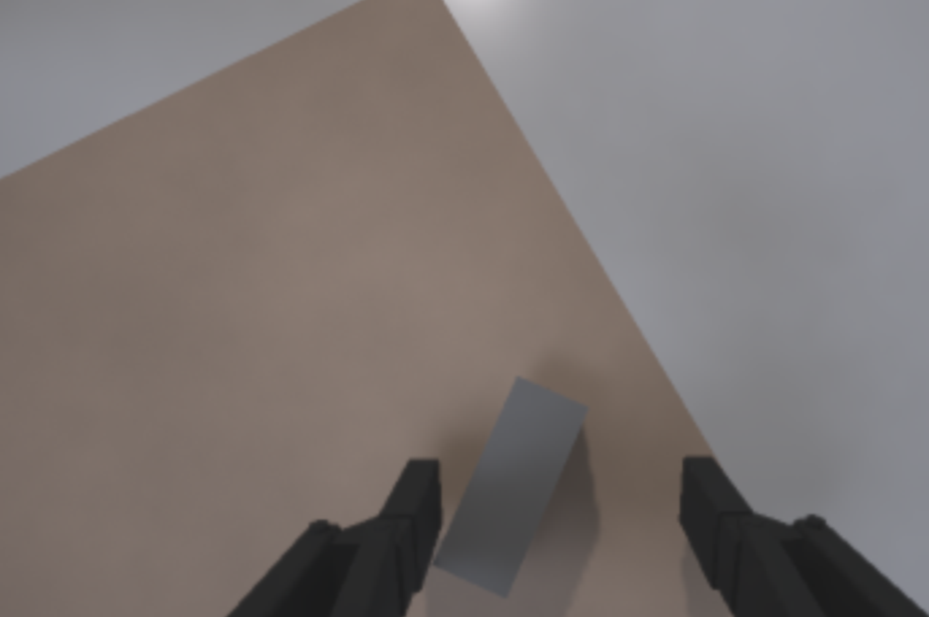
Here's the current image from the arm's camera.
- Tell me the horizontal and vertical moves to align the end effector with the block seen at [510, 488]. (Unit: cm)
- left by 1.6cm, then up by 0.7cm
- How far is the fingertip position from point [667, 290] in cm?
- 8.3cm
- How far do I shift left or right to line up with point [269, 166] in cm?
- left by 10.7cm
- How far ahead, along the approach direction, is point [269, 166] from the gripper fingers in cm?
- 5.8cm
